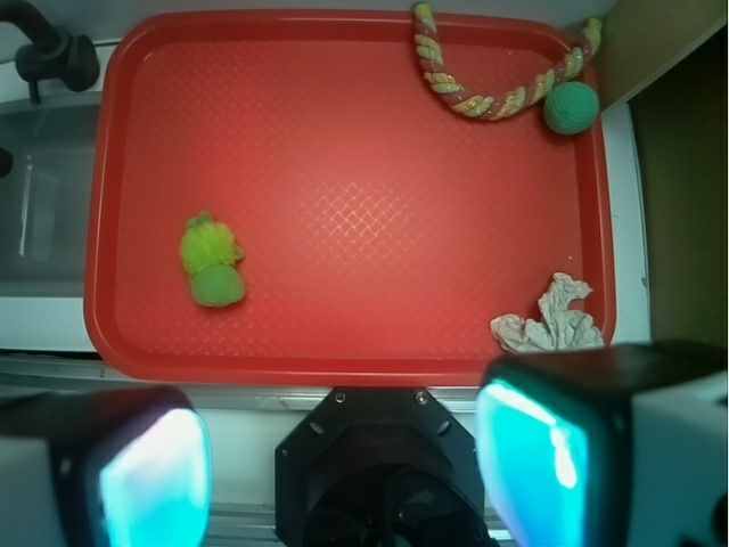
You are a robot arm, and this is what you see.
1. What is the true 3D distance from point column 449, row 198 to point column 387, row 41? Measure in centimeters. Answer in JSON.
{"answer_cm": 14.9}
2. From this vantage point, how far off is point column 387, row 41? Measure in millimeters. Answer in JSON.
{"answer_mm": 316}
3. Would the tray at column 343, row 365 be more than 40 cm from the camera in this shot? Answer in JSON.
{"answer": false}
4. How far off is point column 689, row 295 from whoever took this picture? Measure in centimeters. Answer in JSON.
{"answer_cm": 26.8}
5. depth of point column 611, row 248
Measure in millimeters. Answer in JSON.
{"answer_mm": 288}
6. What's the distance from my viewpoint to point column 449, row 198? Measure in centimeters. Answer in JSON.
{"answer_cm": 30.6}
